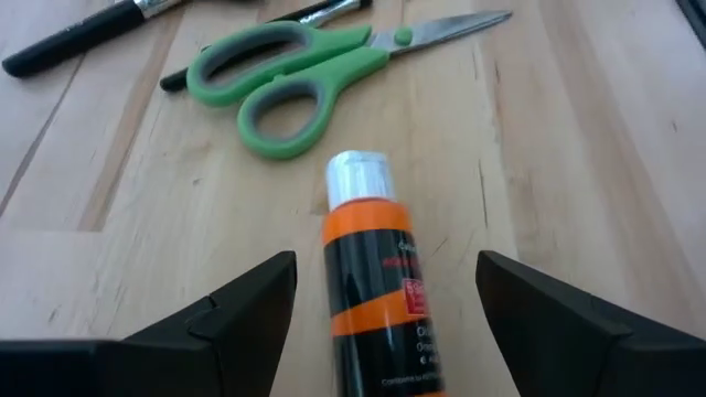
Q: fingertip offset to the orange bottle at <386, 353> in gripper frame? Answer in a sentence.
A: That's 0.1 inches to the left, 0.8 inches down and 0.6 inches back.
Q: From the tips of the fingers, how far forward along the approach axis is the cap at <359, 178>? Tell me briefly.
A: 1.2 inches in the pointing direction.
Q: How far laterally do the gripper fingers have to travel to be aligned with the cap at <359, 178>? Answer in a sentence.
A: It comes to 0.4 inches to the left.
